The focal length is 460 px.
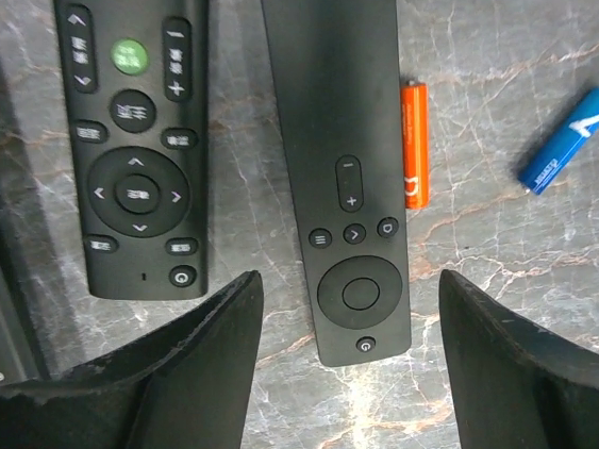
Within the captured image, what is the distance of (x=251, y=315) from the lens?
135 mm

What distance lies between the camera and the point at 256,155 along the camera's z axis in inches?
6.23

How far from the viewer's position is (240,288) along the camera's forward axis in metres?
0.128

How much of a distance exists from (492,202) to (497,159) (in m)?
0.018

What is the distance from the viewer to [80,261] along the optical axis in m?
0.171

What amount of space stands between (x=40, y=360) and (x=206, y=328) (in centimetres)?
10.9

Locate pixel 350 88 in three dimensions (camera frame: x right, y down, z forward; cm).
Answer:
(1.6, -4.1, 13.9)

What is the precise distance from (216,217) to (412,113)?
0.076 metres

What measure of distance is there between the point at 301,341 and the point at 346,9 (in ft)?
0.417

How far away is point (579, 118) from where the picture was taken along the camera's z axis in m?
0.151

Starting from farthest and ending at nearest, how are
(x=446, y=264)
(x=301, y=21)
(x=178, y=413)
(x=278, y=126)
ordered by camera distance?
(x=446, y=264) > (x=278, y=126) > (x=301, y=21) > (x=178, y=413)

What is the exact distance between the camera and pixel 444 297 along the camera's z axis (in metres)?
0.134

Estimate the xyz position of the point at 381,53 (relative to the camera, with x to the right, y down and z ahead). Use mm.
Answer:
(25, -51, 135)

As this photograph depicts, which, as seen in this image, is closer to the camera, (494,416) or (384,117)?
(494,416)

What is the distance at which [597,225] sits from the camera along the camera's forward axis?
0.179 meters

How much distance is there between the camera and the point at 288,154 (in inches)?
5.79

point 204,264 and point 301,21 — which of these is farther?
point 204,264
